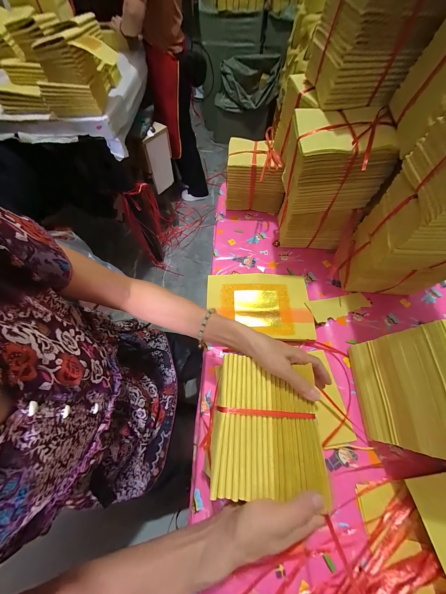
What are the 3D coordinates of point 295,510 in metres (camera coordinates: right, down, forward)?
(0.078, 0.231, 0.216)

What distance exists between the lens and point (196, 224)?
1572 mm

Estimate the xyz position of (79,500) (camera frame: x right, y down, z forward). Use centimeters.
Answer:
(-25.3, 36.0, 35.4)

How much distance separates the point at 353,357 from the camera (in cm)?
40.4

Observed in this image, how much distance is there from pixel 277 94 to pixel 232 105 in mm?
408

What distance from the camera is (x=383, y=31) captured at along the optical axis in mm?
287

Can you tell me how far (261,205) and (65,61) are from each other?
0.89 meters

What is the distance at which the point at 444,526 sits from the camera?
0.949 ft

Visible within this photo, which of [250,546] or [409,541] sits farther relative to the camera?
[409,541]

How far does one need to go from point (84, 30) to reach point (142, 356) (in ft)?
3.48

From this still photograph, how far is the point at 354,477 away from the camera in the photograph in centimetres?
33.1

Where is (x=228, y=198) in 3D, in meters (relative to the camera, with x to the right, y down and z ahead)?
(0.016, -0.285, 0.580)

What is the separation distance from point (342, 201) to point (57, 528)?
1.00 meters

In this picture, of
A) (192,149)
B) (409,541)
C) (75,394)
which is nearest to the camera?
(75,394)

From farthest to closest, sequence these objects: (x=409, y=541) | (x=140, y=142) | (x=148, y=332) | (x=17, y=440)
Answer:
(x=140, y=142), (x=148, y=332), (x=409, y=541), (x=17, y=440)

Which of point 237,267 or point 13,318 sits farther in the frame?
point 237,267

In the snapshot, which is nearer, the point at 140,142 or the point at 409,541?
the point at 409,541

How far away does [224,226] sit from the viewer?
586 mm

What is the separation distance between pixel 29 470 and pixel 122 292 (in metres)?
0.21

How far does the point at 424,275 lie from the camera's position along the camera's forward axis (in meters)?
0.39

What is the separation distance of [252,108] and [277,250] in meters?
1.98

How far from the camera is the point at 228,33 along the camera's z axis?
4.568ft

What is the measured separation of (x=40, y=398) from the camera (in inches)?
7.94
